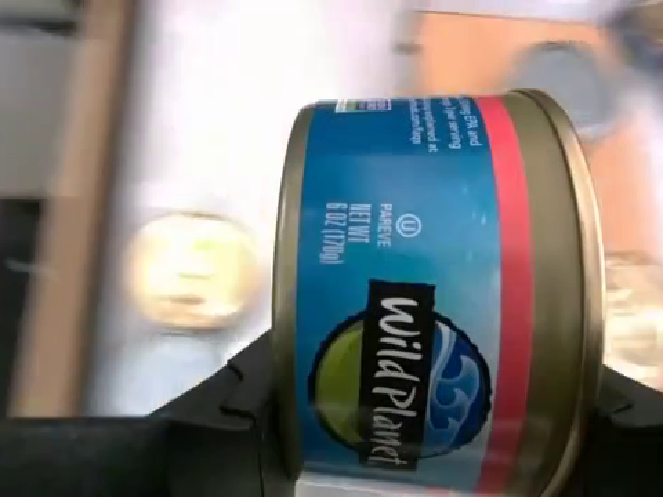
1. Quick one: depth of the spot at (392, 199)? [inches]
That's 2.6 inches.
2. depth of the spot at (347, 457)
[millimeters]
About 72 millimeters from the camera.
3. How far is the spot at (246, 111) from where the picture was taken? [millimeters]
Somewhere near 416 millimeters.
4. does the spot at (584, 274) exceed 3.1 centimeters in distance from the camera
yes
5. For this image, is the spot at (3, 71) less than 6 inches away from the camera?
no
